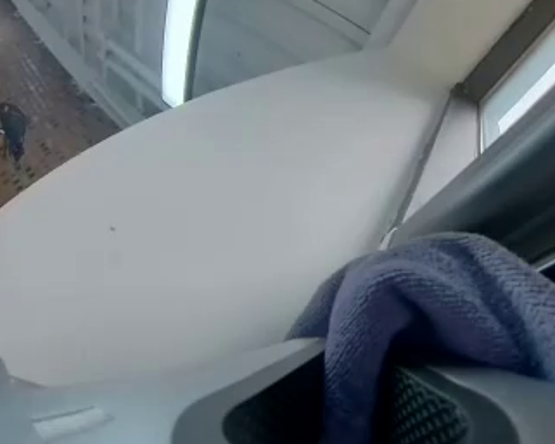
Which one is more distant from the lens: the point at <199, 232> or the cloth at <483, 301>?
the point at <199, 232>
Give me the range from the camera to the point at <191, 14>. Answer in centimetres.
98.9 centimetres
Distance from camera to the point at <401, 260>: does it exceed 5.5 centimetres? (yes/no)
yes
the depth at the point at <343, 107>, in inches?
15.5 inches
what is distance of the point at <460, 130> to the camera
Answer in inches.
16.7 inches
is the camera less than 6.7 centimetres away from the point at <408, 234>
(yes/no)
no
